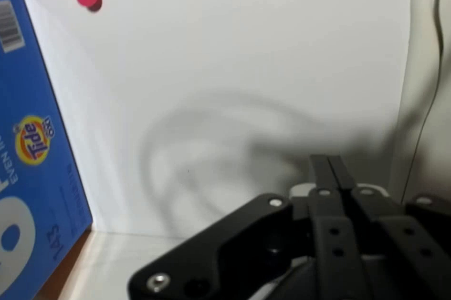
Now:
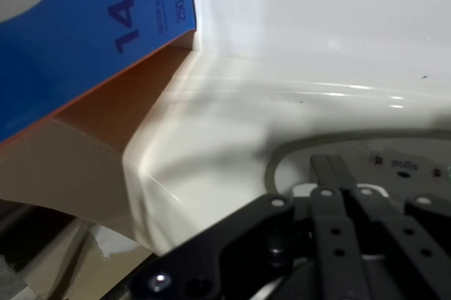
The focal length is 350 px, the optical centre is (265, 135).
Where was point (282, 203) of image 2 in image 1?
on the gripper
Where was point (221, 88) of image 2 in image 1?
[109, 255]
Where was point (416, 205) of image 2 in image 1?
on the gripper
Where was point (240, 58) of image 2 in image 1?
[119, 234]
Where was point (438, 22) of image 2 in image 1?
[207, 218]
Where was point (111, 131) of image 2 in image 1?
[47, 292]
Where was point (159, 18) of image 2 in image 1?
[72, 233]
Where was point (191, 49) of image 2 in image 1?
[90, 231]
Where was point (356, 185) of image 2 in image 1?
on the gripper
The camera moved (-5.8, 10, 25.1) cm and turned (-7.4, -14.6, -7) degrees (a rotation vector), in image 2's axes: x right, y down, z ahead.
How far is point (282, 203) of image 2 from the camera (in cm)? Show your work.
Same point in image 1: it moves with the camera, so can't triangulate
Estimated depth ≈ 11.9 cm
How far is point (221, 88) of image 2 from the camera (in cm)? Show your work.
Same point in image 1: (109, 255)
Lens distortion: small
Without the rotation = (109, 255) rotated by (7.4, 14.6, 7) degrees = (201, 187)
Shift in y = 187 - 88 = 99 px
Pixels from centre = 187 - 135 = 52 px
Depth = (focal length · move down - pixels from centre · move ahead) / shift = (350 · 10 - 52 · 25.1) / 99 = (3500 - 1305.2) / 99 = 2194.8 / 99 = 22.2 cm
